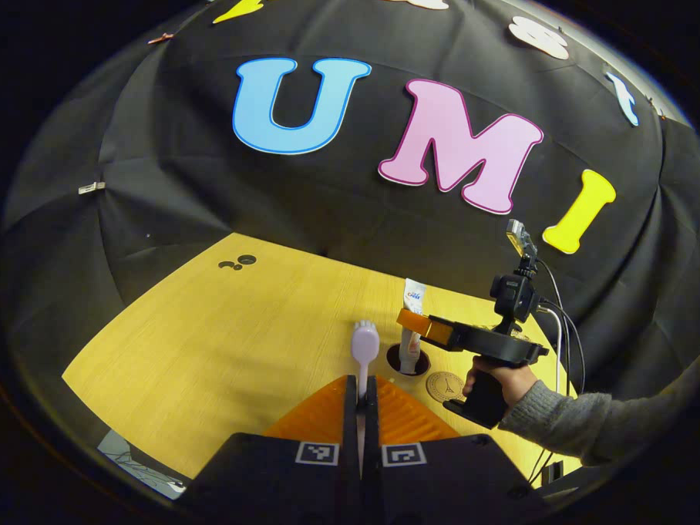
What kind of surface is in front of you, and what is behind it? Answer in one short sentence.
There is a light wooden tabletop with a black fabric backdrop behind it.
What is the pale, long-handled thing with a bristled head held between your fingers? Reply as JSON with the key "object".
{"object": "toothbrush"}
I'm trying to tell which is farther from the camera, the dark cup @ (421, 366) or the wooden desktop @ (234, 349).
the dark cup
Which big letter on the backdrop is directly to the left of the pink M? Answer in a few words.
The blue U
